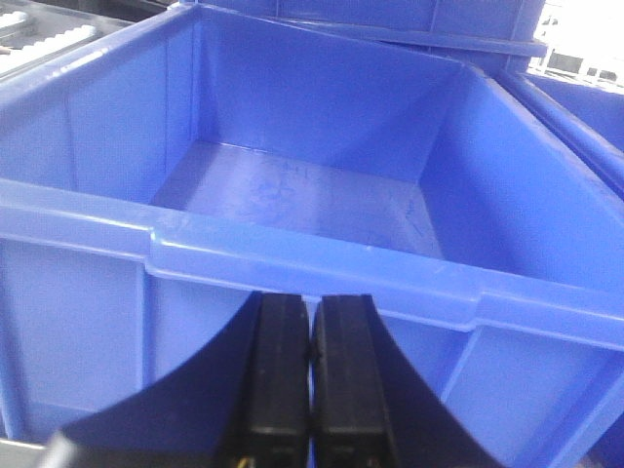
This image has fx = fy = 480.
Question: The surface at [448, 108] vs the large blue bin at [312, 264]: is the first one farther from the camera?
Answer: Yes.

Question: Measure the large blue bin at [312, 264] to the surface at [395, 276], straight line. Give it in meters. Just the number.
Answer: 0.031

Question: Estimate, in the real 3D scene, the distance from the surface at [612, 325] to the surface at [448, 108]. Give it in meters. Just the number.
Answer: 0.448

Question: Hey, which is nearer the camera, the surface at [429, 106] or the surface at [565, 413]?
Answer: surface at [565, 413]

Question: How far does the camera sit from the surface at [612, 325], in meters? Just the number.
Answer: 0.183

